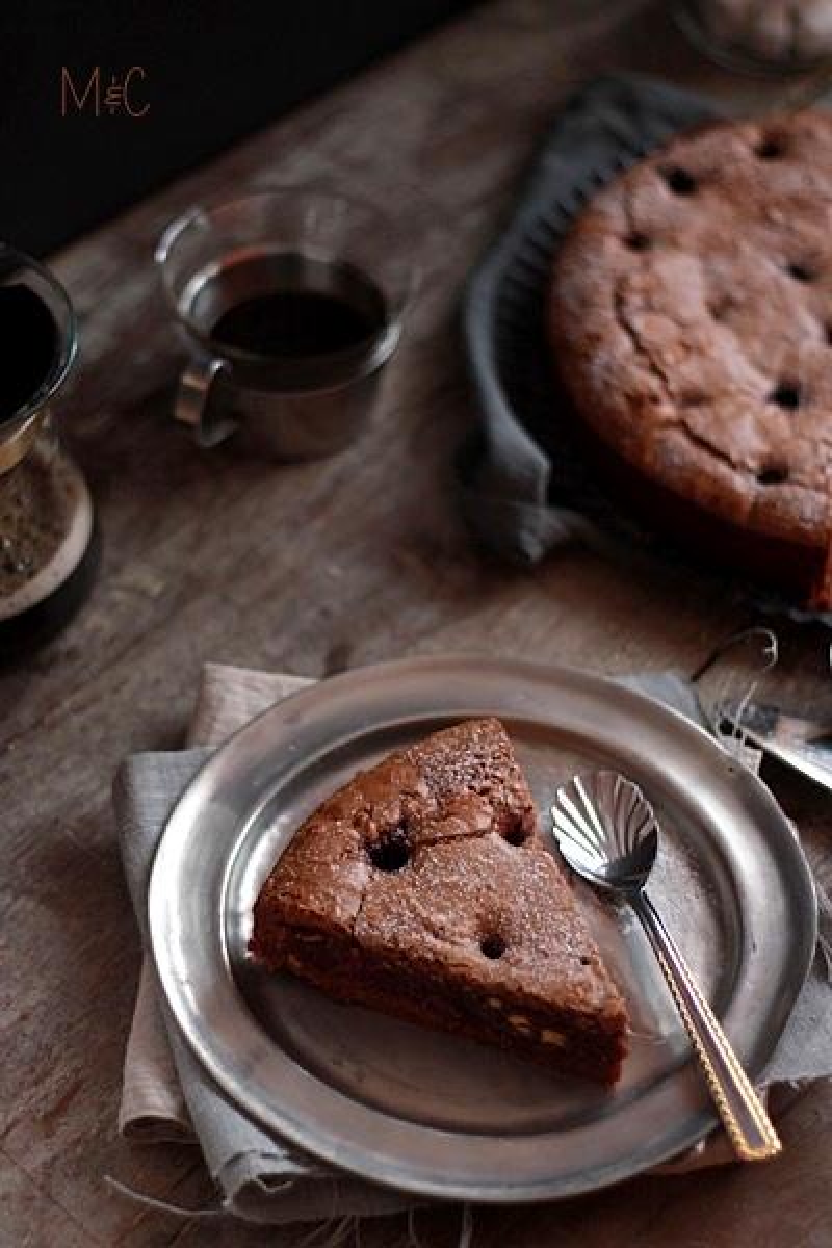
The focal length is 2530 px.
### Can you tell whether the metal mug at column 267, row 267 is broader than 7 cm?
yep

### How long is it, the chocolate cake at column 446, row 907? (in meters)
Roughly 0.121 m.

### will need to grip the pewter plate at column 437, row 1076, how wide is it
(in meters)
roughly 0.209 m

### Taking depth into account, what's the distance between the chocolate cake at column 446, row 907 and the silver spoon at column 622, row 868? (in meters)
~0.069 m

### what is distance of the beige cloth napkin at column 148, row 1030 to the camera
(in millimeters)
The depth is 799 mm.

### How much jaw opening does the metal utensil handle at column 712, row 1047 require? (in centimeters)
It's about 1.0 cm across.

